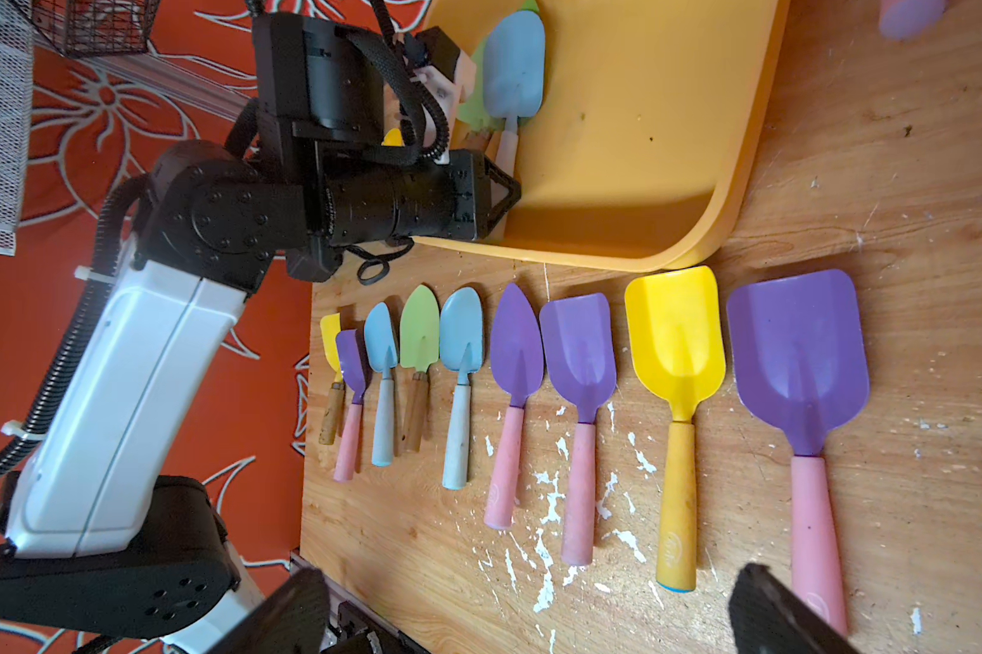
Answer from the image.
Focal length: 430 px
Operator: How should I move, left or right, to get my gripper in line with the purple shovel at pixel (574, 320)?
A: right B: left
Robot: A: right
Operator: Say whether the yellow shovel at pixel (672, 304) is left of the gripper.
A: No B: Yes
Robot: A: No
Operator: Along the approach vector, what's the offset from the TCP to the yellow shovel at pixel (672, 304)?
A: 10 centimetres B: 23 centimetres C: 7 centimetres D: 15 centimetres
Robot: B: 23 centimetres
Operator: How far is the purple shovel at pixel (574, 320) in front of your fingers, counting only the gripper's forward direction?
A: 46 centimetres B: 28 centimetres
Robot: B: 28 centimetres
